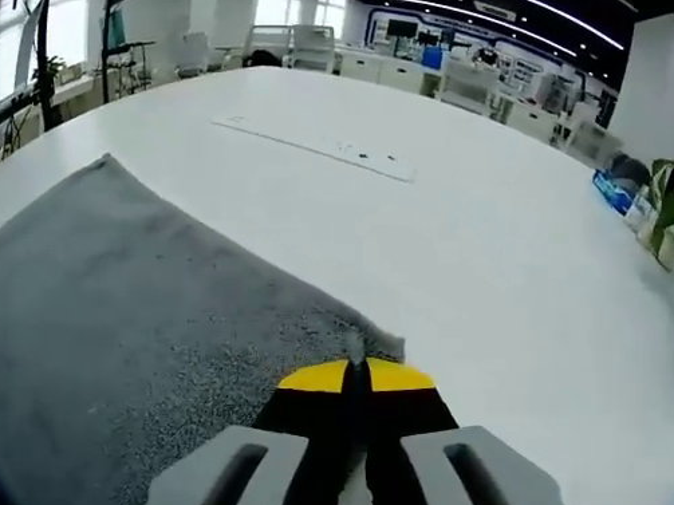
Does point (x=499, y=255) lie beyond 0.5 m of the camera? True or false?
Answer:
false
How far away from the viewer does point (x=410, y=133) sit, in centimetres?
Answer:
40
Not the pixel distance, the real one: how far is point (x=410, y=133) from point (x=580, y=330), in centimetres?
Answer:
36
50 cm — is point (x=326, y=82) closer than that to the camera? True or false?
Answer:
false
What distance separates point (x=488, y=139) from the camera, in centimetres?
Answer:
47
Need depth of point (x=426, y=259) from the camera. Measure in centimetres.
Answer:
19
